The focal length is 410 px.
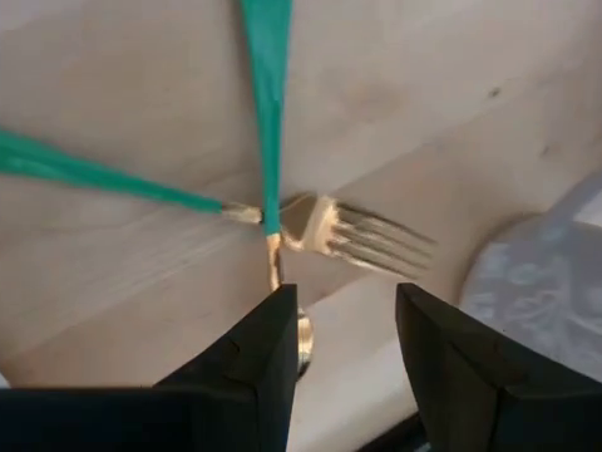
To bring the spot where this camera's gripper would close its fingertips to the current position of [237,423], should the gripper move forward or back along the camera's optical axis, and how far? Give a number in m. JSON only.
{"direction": "back", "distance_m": 0.055}

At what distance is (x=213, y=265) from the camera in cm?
16.9

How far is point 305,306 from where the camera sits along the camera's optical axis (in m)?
0.20

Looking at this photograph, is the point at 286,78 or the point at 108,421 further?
the point at 286,78

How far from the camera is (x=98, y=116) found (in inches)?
5.31

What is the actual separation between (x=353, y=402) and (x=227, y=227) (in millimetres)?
135

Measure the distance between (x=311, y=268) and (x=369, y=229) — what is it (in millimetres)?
33

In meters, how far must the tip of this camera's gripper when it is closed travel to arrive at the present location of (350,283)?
0.09

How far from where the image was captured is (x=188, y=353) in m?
0.18

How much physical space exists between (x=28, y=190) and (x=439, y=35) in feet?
0.55

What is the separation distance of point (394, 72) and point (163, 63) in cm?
9.1

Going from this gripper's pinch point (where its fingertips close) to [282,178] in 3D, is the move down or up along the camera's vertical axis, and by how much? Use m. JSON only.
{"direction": "up", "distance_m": 0.039}

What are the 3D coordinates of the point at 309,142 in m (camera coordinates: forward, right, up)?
(0.166, 0.003, 0.034)

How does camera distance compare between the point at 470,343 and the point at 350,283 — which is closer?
the point at 470,343

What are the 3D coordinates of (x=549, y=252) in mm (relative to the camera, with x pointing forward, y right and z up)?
(175, 108, -12)

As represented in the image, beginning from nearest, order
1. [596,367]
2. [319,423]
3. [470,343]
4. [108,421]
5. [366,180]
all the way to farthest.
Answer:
[108,421] → [470,343] → [596,367] → [366,180] → [319,423]

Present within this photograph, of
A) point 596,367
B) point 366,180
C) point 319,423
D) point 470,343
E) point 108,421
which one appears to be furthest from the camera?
point 319,423

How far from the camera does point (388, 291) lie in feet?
0.70

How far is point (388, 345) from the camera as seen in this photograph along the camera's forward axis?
8.94 inches

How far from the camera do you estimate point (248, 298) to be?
0.597 ft

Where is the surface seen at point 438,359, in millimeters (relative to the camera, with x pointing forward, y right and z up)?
(79, 27, -26)

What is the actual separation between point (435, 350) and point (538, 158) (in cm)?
18.4

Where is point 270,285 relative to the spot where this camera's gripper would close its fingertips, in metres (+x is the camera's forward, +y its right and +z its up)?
(0.075, -0.025, -0.007)

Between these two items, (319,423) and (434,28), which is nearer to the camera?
(434,28)

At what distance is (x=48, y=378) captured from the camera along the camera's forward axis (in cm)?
16.0

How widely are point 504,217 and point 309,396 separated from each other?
0.15m

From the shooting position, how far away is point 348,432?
0.24 meters
